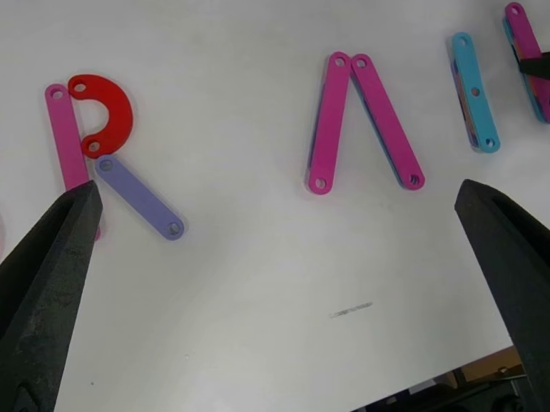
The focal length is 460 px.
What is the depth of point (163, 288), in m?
0.353
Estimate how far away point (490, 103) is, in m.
0.439
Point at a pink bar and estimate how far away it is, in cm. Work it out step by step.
Location: (381, 109)
Edge pixels: (355, 55), (416, 189)
Size in the image = sqrt((416 - 355)^2 + (189 - 55)^2) = 147 px
True size: about 13.2 cm
Depth = focal length * true size / size in the image = 460 * 13.2 / 147 = 41.3 cm
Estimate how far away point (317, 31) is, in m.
0.420
